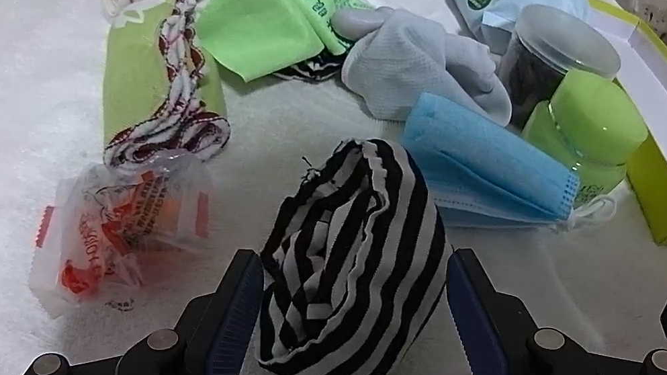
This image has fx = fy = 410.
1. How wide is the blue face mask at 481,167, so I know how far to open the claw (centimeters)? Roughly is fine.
5 cm
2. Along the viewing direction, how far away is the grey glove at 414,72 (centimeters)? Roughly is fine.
19 cm
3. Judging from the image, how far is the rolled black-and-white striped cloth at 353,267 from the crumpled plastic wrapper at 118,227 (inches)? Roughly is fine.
3 in
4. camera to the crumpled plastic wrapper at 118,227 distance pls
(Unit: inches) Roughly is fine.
5 in
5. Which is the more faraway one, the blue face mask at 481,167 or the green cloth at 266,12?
the green cloth
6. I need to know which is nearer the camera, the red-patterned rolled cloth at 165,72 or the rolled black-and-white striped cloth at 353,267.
the rolled black-and-white striped cloth
